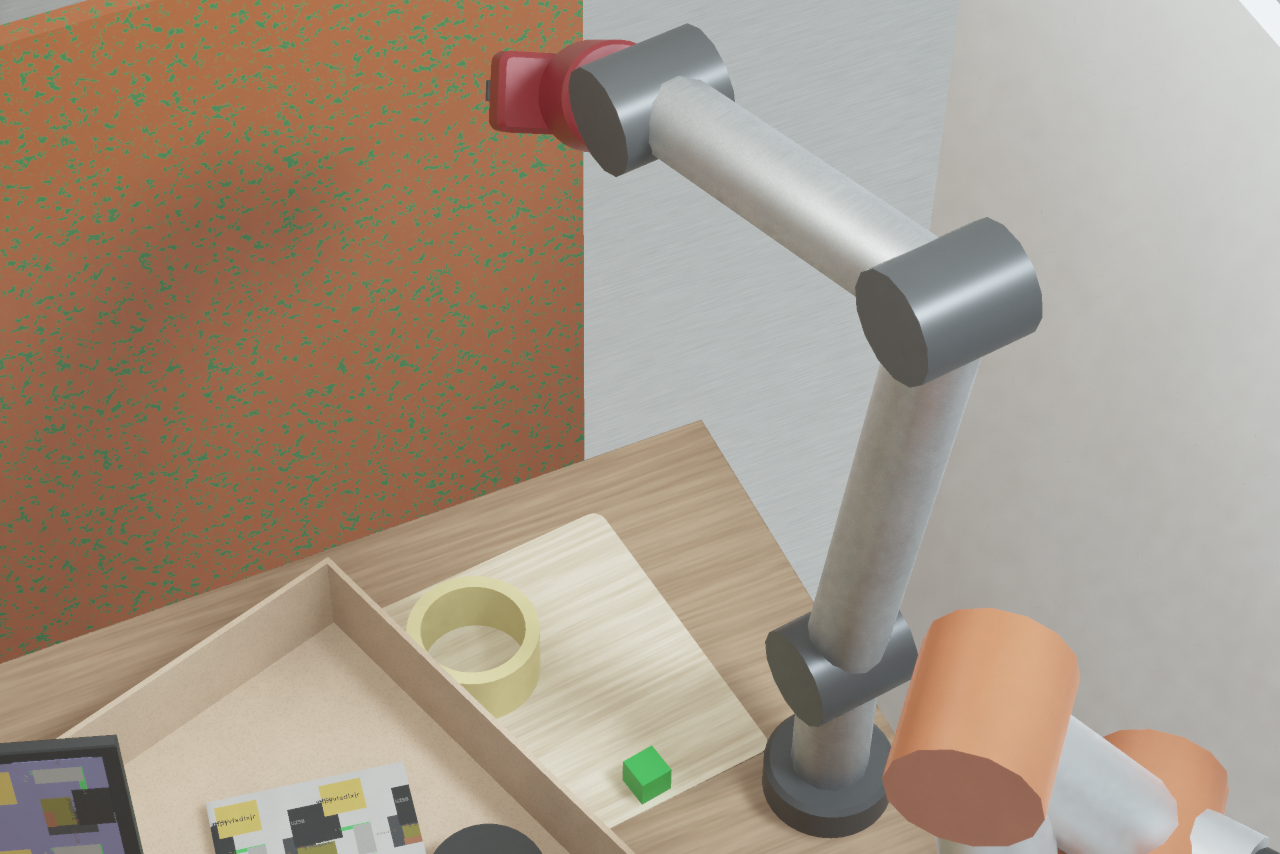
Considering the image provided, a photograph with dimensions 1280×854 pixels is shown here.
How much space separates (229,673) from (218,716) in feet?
0.11

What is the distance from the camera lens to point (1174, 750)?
5.989 ft

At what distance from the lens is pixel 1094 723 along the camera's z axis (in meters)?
2.26

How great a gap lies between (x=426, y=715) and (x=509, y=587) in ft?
0.36

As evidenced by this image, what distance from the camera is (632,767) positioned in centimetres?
204.3

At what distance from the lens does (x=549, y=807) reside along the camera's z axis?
2.01m

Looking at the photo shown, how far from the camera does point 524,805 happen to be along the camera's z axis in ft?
6.71

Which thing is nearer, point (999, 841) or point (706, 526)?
point (999, 841)

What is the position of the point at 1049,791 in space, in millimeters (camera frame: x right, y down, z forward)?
(228, 203, 1618)

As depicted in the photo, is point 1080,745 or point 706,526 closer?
point 1080,745

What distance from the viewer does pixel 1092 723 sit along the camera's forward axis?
89.29 inches

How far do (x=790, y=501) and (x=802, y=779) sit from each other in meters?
1.15

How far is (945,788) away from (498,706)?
1.780ft

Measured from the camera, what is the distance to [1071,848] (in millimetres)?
1746

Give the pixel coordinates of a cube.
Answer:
(647, 774)

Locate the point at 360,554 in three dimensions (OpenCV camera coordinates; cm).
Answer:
(-21.1, 9.6, 219.3)

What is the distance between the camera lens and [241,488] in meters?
2.51
